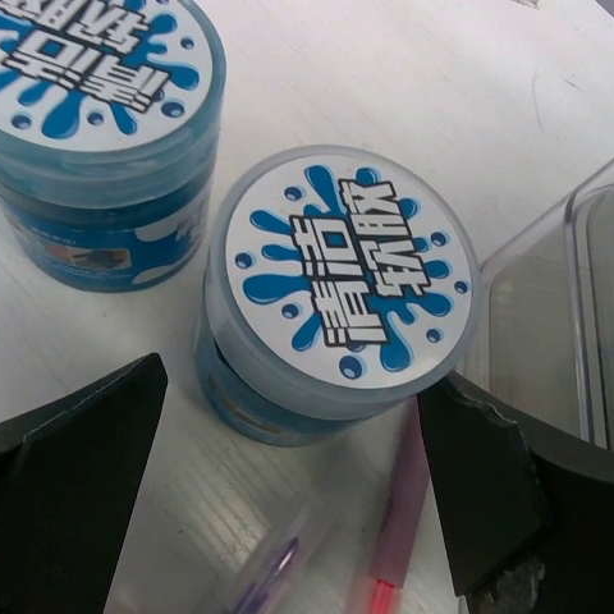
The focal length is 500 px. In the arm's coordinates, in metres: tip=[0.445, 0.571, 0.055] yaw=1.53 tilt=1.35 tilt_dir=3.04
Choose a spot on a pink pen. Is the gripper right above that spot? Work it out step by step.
Pink pen: at (397, 531)
Where the gripper would land: (290, 370)
Gap right in the picture: about 0.041 m
Gap up in the picture: about -0.043 m
Picture right, in the arm's axes = (cos(yaw), sin(yaw)) = (cos(1.53), sin(1.53)) = (0.041, 0.999)
Picture up, in the arm's axes = (-sin(yaw), cos(yaw)) = (-0.999, 0.041)
Move = gap right * picture right + gap up * picture up = 0.041 * (0.041, 0.999) + (-0.043) * (-0.999, 0.041) = (0.045, 0.039) m
New position = tip + move = (0.445, 0.571) + (0.045, 0.039) = (0.490, 0.610) m
Length of the move = sqrt(0.045^2 + 0.039^2) = 0.060 m
Lined up (within 0.02 m)? 0.060 >= 0.02, so no
